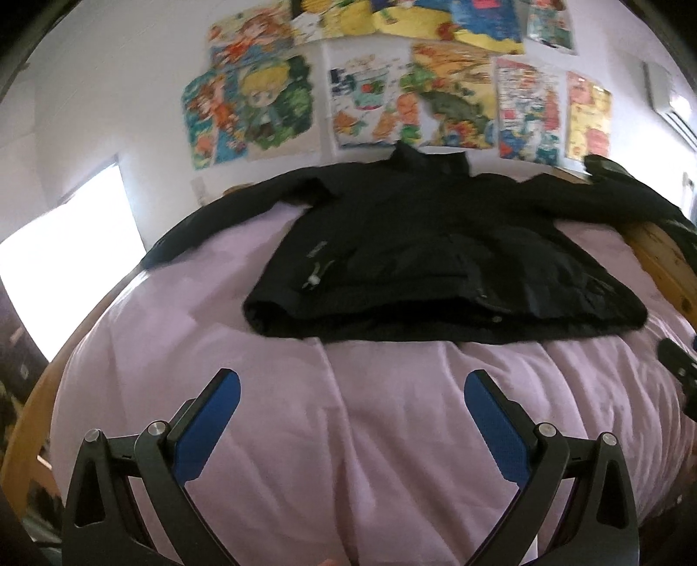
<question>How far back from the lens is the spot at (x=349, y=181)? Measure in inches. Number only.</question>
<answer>22.1</answer>
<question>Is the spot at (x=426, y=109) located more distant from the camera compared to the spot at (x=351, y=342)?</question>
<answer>Yes.</answer>
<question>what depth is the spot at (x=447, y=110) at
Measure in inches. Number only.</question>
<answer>25.5</answer>
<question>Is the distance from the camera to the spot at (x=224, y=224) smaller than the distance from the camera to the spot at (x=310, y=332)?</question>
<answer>No.</answer>
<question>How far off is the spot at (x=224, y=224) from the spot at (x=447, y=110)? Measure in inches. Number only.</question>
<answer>28.7</answer>
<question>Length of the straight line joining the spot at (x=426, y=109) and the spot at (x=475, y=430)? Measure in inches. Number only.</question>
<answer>33.4</answer>
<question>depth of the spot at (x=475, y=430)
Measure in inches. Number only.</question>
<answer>5.9</answer>
